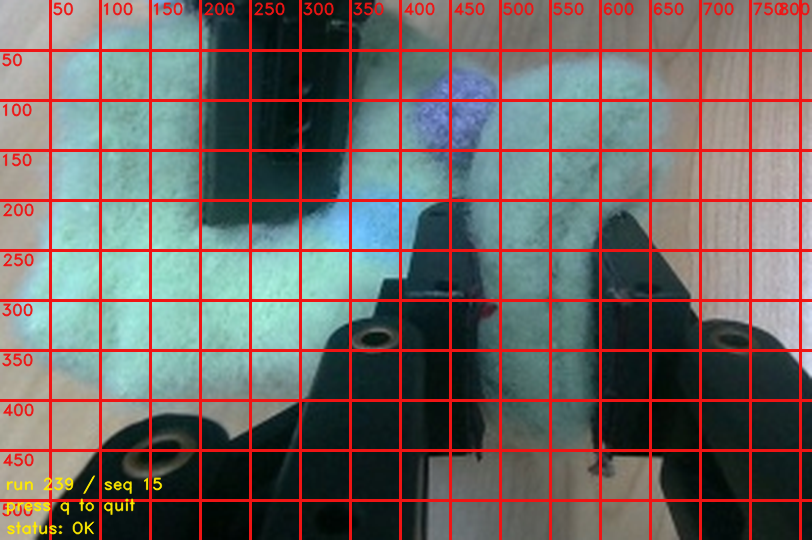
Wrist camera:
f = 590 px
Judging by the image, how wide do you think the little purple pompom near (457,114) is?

Something like 1.1 cm.

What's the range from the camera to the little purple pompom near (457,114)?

Its depth is about 9.1 cm.

